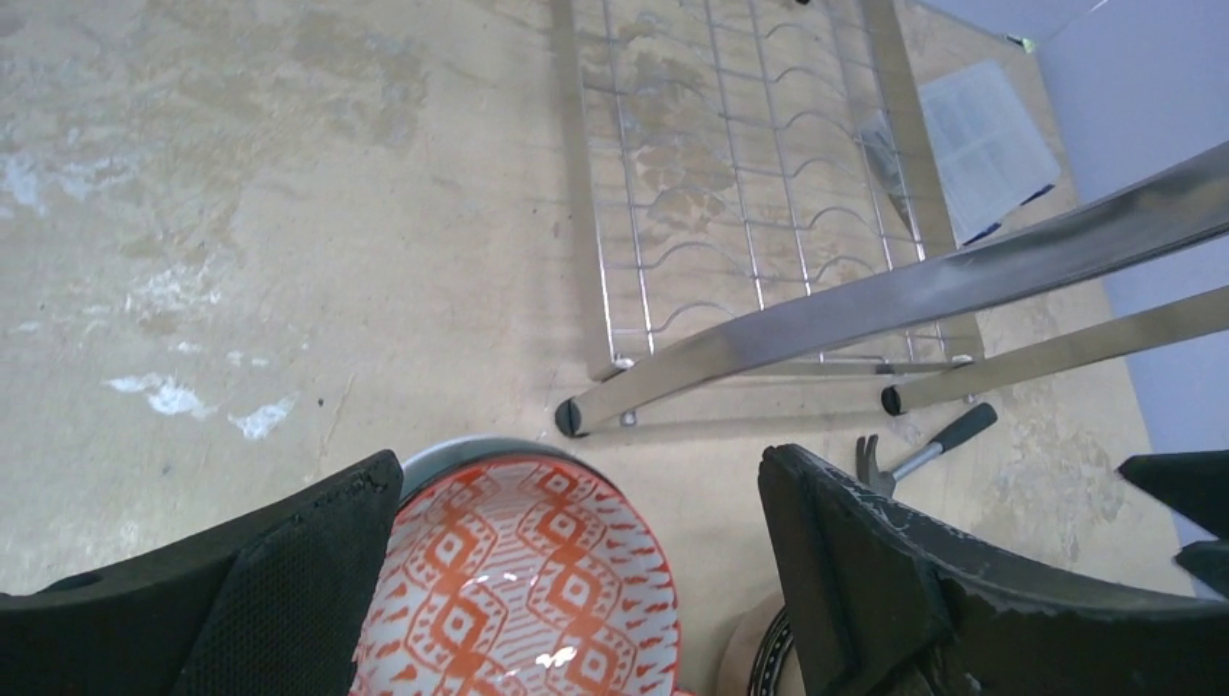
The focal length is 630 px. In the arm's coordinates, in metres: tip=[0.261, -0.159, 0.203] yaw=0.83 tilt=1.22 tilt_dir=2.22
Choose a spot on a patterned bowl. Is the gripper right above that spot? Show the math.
Patterned bowl: pixel (526, 602)
Going straight down, the gripper lands at: (484, 502)
Error right in the picture ≈ 0.026 m
Error up in the picture ≈ -0.036 m
Picture right, in the arm's axes = (cos(yaw), sin(yaw)) = (cos(0.83), sin(0.83)) = (0.675, 0.738)
Picture up, in the arm's axes = (-sin(yaw), cos(yaw)) = (-0.738, 0.675)
Move = error right × picture right + error up × picture up = 0.026 × (0.675, 0.738) + (-0.036) × (-0.738, 0.675) = (0.044, -0.005) m
Goal = tip + move = (0.261, -0.159) + (0.044, -0.005) = (0.305, -0.164) m
Distance to move = √(0.044² + (-0.005)²) = 0.044 m
Lined up (within 0.02 m)? 0.044 ≥ 0.02, so no
